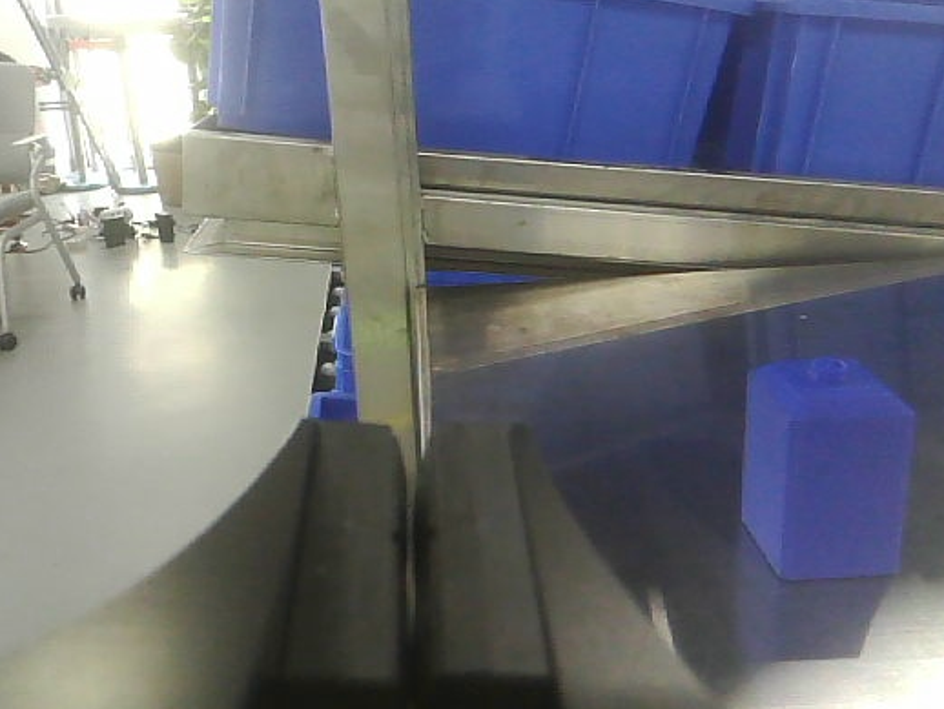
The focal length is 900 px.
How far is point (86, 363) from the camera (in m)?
2.532
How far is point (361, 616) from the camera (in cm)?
7.7
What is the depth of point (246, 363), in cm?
244.6
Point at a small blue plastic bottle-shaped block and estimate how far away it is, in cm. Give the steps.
Location: (830, 429)
Opposite edges: (821, 578), (834, 360)
Apparent size = sqrt((834 - 821)^2 + (578 - 360)^2) = 218 px
Physical size ≈ 8.0 cm
Depth = focal length * physical size / apparent size = 900 * 8.0 / 218 = 33.0 cm
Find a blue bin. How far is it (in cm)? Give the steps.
Location: (853, 88)
Opposite edges: (852, 180), (865, 2)
Apparent size = sqrt((865 - 852)^2 + (180 - 2)^2) = 178 px
Physical size ≈ 14.6 cm
Depth = focal length * physical size / apparent size = 900 * 14.6 / 178 = 73.8 cm
